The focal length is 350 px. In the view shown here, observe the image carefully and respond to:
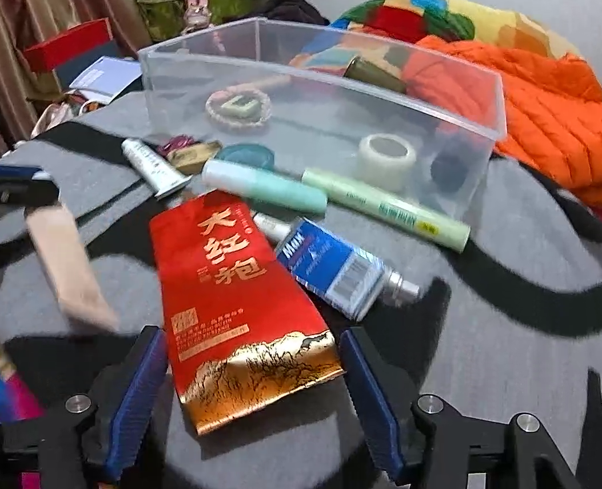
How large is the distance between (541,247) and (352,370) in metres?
0.18

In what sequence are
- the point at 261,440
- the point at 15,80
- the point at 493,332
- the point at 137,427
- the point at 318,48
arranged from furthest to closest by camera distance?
1. the point at 15,80
2. the point at 318,48
3. the point at 493,332
4. the point at 261,440
5. the point at 137,427

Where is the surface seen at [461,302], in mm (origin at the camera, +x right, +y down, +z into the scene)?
(84, 29, 169)

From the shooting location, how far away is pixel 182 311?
130 millimetres

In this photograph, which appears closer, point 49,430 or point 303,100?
point 49,430

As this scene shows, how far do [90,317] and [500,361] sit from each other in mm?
193

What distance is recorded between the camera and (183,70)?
0.22 m

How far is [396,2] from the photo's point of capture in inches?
29.31

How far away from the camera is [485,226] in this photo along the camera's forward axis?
214 mm

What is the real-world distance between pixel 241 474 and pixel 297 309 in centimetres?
6.3

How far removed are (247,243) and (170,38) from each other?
6.473ft

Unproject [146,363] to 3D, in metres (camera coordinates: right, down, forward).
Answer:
(-0.043, 0.034, 0.089)

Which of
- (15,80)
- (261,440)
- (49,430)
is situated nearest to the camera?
(49,430)

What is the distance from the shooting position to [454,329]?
0.16 meters

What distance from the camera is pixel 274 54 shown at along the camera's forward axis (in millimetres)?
343

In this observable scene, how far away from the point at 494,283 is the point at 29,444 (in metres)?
0.21

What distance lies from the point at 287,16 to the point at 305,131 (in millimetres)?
928

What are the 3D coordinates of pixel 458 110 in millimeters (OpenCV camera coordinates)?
(148, -120, 285)

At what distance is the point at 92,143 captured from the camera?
259 mm

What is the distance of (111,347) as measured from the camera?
0.437 feet

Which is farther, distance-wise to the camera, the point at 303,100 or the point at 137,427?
the point at 303,100

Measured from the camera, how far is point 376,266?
154 millimetres
